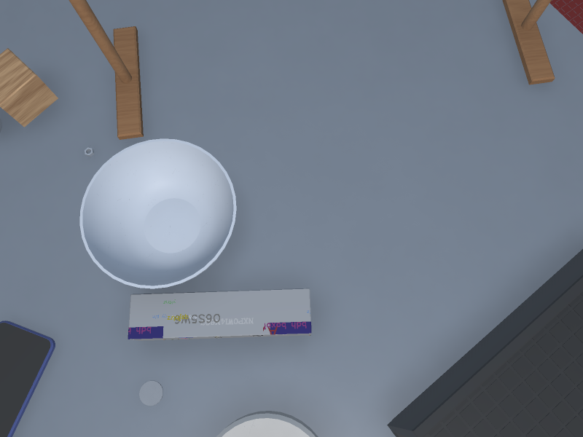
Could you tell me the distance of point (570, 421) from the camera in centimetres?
49.8

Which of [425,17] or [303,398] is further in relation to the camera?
[425,17]

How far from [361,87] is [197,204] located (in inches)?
10.11

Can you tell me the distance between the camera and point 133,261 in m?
0.549

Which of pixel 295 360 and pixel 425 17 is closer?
pixel 295 360

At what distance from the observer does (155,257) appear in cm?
56.2

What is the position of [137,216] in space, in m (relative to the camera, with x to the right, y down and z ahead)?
(-0.183, -0.002, 0.576)

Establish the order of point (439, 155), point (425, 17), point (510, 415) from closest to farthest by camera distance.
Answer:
point (510, 415), point (439, 155), point (425, 17)

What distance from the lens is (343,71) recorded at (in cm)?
63.4

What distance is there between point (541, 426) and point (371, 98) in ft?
1.368

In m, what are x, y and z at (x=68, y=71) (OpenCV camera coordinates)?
(-0.296, -0.194, 0.642)

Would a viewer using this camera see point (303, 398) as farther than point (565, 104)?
No

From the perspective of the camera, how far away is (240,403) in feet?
1.710

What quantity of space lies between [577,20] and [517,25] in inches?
37.85

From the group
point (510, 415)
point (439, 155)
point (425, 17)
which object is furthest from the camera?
point (425, 17)

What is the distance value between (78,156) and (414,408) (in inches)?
19.00

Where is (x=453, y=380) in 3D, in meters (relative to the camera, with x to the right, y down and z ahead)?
(0.131, 0.131, 0.392)

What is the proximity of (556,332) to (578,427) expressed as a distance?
3.76 inches

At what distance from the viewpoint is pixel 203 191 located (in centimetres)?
57.6

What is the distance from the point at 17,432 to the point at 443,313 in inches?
18.88

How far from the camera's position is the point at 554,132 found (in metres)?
0.603

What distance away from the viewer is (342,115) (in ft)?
2.020

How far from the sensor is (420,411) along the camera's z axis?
38.1 cm
